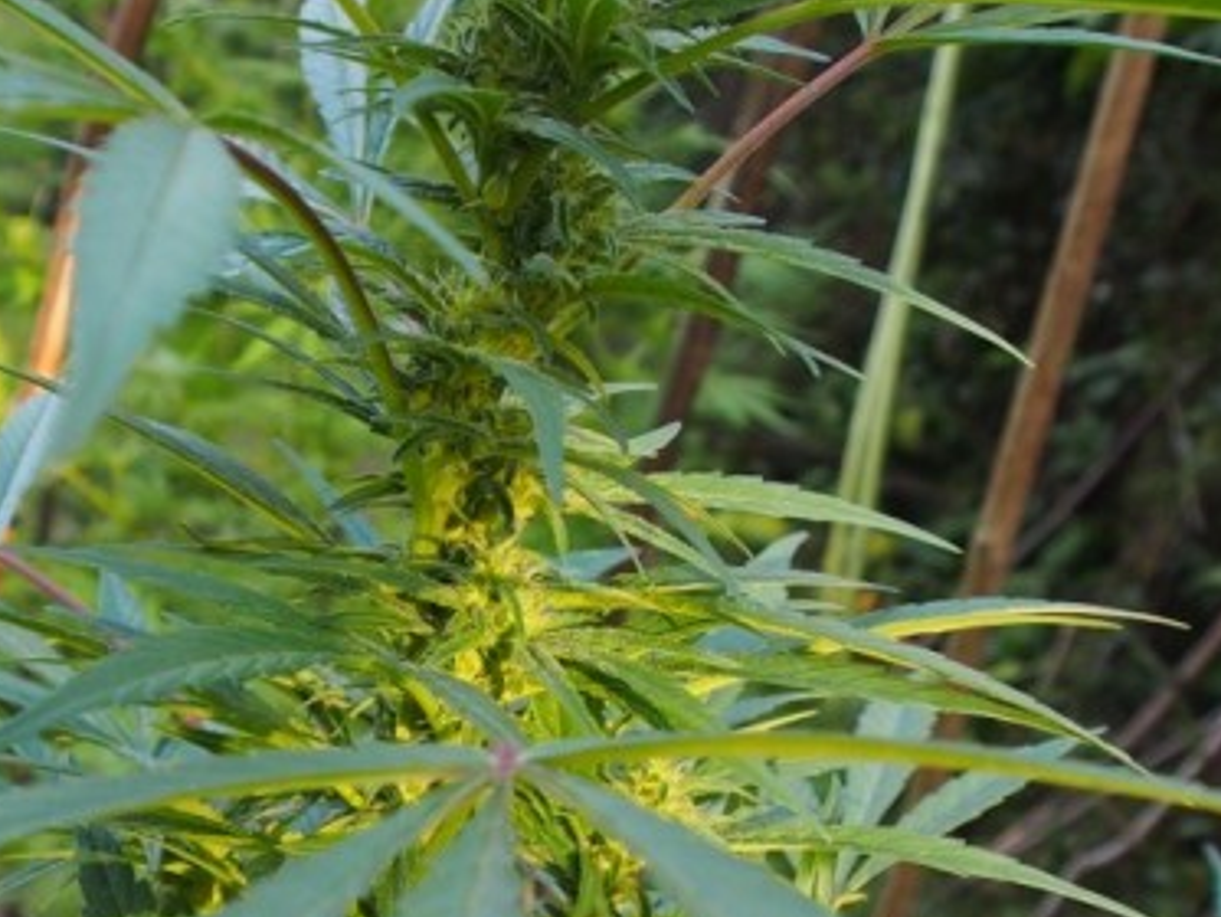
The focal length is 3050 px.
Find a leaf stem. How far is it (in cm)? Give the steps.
Location: (332, 260)
Edge pixels: (237, 142), (400, 401)
Apparent size = sqrt((400 - 237)^2 + (401 - 142)^2) = 306 px
Physical size ≈ 5.6 cm
Depth = focal length * physical size / apparent size = 3050 * 5.6 / 306 = 55.8 cm
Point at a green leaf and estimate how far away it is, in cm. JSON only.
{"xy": [109, 804], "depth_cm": 45.8}
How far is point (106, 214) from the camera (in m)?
0.440
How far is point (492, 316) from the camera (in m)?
0.612
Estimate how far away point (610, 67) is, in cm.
61.2
